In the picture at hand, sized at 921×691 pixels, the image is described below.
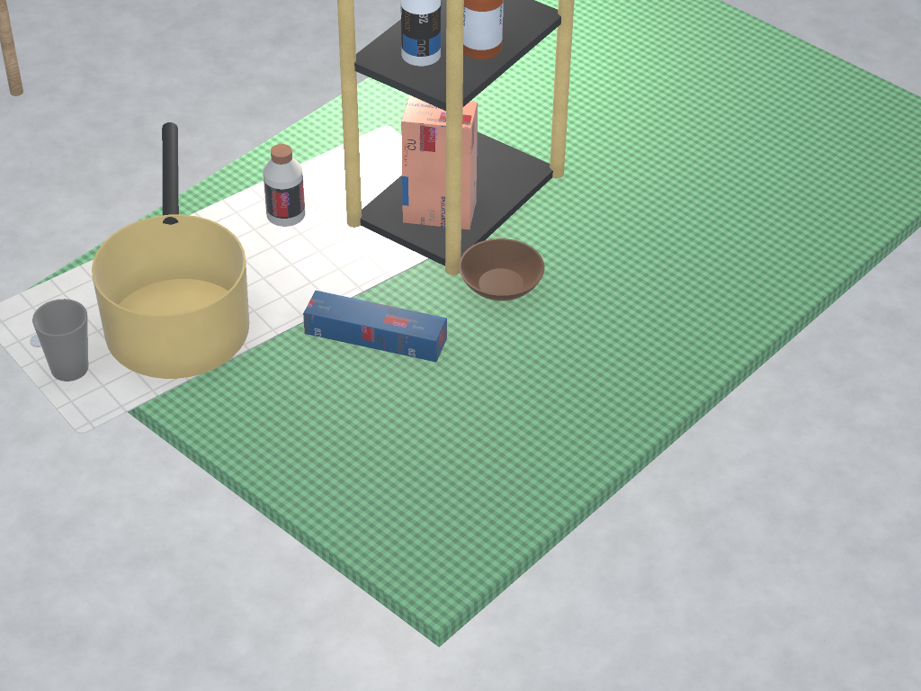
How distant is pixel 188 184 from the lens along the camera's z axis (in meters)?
3.790

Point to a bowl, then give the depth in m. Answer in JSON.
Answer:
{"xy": [501, 269], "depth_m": 2.641}

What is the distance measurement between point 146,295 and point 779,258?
2.904 feet

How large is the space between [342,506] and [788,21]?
2273mm

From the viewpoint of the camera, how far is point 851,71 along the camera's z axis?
298.9 centimetres

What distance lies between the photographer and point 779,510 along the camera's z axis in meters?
3.187

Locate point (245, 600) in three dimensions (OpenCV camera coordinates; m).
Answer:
(-0.345, 0.410, 3.041)

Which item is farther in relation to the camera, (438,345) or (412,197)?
(412,197)

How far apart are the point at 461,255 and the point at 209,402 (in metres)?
0.428

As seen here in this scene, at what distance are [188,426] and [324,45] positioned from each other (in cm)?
187.2

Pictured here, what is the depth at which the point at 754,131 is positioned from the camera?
287.6 cm

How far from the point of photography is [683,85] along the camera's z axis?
295.8 cm

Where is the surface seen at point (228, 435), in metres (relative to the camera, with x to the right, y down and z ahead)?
(-0.297, 0.114, 2.416)

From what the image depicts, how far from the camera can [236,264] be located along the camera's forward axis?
2541 millimetres

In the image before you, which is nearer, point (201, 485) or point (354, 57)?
point (354, 57)

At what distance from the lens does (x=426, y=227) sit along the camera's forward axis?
8.818 feet

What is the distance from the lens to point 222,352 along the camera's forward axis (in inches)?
98.03

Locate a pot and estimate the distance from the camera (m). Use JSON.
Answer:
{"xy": [172, 282], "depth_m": 2.612}
